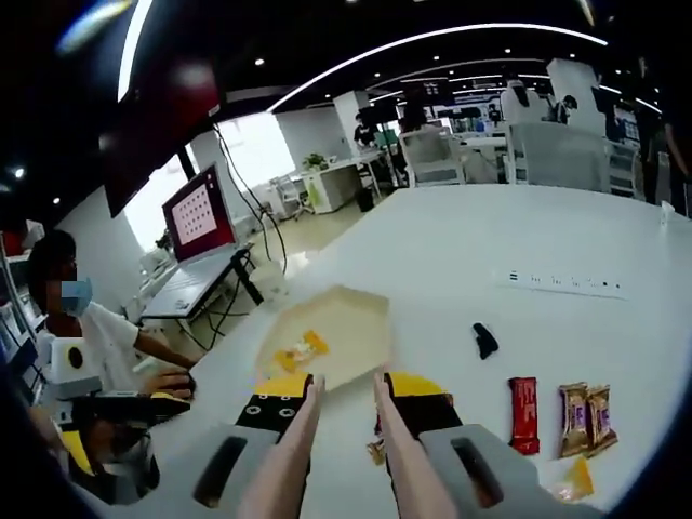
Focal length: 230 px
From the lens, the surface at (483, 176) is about 6.5 ft away.
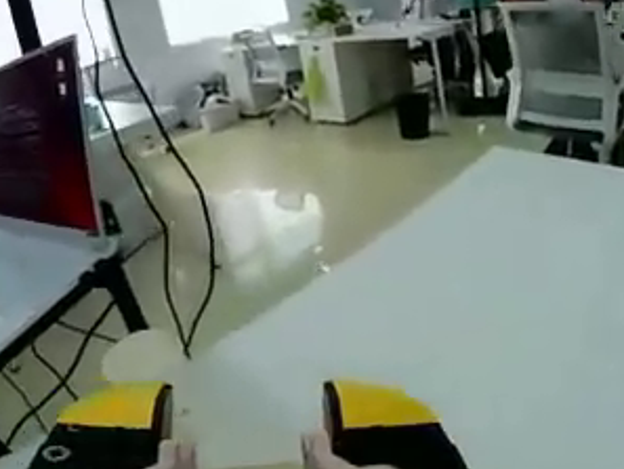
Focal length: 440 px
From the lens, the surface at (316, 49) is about 11.5 ft away.
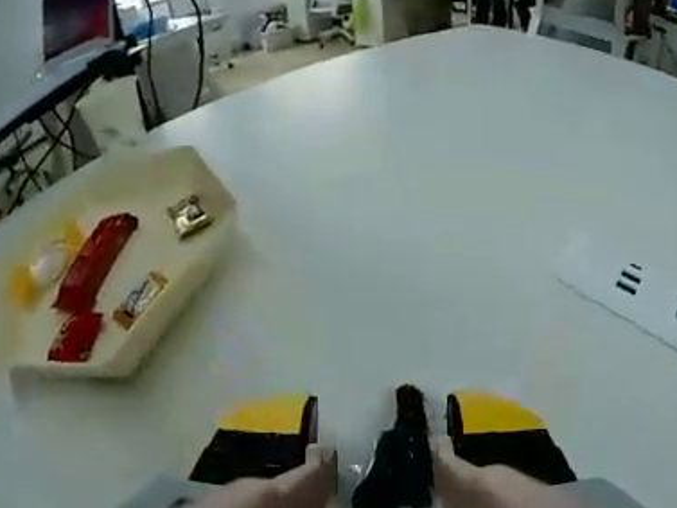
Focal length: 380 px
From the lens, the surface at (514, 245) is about 0.7 ft away.
